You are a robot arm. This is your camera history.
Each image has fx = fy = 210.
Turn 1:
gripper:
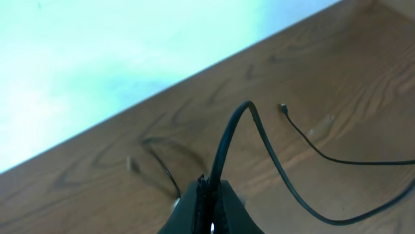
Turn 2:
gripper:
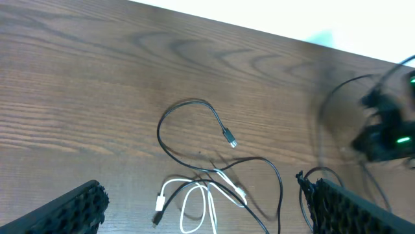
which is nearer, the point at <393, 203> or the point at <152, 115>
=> The point at <152, 115>.
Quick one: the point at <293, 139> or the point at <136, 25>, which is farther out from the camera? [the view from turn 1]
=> The point at <293, 139>.
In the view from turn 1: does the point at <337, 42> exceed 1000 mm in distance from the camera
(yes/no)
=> No.
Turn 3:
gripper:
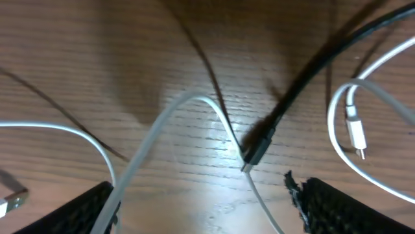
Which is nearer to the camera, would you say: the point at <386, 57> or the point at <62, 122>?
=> The point at <386, 57>.
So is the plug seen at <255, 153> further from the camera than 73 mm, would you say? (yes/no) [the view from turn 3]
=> Yes.
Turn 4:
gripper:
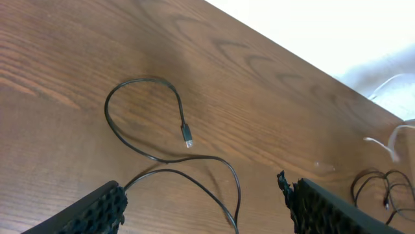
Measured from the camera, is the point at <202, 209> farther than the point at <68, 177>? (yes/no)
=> Yes.
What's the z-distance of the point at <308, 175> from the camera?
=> 536 mm.
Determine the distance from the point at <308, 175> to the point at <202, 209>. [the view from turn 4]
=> 307 mm.
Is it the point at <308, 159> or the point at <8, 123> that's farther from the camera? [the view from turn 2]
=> The point at <308, 159>.
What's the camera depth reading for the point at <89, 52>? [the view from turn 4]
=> 362 mm.
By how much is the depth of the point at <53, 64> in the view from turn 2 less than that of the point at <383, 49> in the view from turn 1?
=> 195 mm.
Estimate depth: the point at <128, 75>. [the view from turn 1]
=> 479 mm.
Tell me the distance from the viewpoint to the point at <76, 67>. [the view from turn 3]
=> 110 mm.
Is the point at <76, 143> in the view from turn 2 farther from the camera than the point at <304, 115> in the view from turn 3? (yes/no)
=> Yes.
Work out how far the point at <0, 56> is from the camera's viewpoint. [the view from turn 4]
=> 304 mm.
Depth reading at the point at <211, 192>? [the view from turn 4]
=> 404 mm.
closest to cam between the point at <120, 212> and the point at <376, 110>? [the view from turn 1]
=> The point at <120, 212>.
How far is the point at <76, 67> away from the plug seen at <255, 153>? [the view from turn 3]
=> 111 mm.
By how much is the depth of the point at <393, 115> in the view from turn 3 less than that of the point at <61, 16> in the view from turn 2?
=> 313 mm.
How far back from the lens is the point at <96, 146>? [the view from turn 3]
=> 132 mm.
